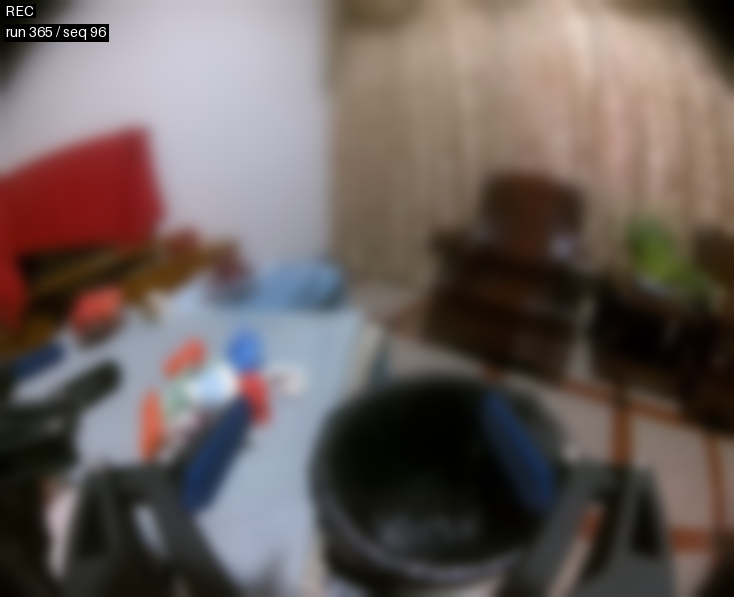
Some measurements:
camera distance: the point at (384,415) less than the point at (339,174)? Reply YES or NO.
YES
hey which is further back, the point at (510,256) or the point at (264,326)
The point at (510,256)
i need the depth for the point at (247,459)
31.5cm
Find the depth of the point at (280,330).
64.7cm
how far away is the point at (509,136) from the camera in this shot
152.1cm
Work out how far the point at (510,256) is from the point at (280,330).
149.6cm
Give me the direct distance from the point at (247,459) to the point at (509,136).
210.9cm
